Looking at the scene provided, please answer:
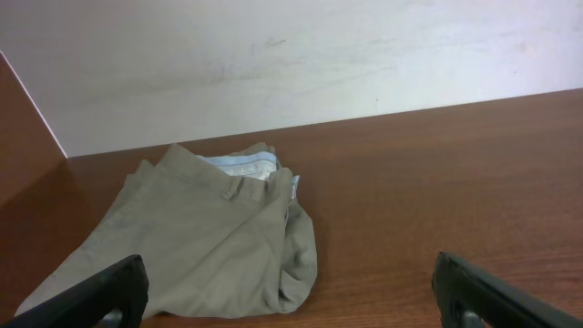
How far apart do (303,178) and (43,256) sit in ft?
1.214

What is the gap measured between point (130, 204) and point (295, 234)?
0.752ft

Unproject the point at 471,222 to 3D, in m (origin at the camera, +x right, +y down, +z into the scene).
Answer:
(0.199, 0.065, 0.327)

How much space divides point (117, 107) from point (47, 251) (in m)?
0.330

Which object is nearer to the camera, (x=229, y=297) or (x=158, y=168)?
(x=229, y=297)

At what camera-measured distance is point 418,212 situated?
0.354m

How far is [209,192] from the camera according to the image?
0.392 metres

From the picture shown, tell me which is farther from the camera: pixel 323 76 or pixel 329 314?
pixel 323 76

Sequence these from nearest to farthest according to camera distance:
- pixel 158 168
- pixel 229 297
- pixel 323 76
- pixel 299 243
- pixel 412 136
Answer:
pixel 229 297, pixel 299 243, pixel 158 168, pixel 412 136, pixel 323 76

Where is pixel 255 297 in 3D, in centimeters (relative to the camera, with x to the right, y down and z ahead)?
(-3.2, 11.4, 25.2)

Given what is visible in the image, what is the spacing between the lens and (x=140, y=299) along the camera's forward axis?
9.1 centimetres

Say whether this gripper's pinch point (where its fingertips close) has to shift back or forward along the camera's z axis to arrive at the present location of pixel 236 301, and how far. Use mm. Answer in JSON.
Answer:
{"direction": "forward", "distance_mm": 157}

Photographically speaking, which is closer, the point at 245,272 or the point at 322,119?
the point at 245,272

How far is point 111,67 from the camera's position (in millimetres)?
580

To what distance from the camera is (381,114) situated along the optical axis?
24.42 inches

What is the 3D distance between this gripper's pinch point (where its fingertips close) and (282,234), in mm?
202

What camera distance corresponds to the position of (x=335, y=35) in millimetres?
543

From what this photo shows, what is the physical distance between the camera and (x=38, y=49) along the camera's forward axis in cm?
56.5

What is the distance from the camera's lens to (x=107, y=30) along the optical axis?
0.546 metres

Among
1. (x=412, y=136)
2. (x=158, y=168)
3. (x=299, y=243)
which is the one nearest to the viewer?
(x=299, y=243)

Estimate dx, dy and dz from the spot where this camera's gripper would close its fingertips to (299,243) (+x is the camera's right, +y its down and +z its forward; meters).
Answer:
(0.007, 0.047, 0.208)

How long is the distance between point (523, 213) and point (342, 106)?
369 millimetres

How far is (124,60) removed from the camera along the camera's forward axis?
22.53 inches

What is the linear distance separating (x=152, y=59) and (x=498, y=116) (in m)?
0.660

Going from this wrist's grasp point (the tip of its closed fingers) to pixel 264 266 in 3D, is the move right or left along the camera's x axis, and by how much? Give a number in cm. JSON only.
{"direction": "left", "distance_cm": 2.4}

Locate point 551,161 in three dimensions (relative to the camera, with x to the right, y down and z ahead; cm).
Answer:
(35.3, -0.4, 39.9)

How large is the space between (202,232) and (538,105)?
2.069 feet
